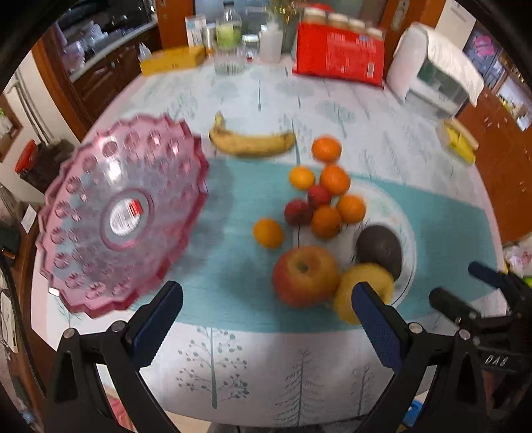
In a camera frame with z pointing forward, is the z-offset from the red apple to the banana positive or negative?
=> positive
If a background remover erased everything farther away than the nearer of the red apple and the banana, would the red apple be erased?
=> no
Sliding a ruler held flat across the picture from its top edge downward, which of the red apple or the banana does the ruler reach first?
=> the banana
